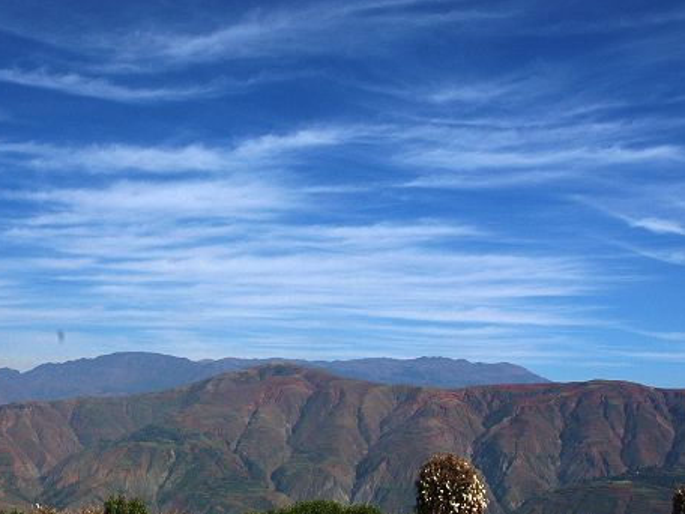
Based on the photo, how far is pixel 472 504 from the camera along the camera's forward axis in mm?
19411

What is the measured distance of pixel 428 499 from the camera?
19.4 metres

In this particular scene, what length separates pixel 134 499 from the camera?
26586mm

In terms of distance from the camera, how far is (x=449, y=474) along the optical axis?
19.6 meters

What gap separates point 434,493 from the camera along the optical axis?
63.3ft
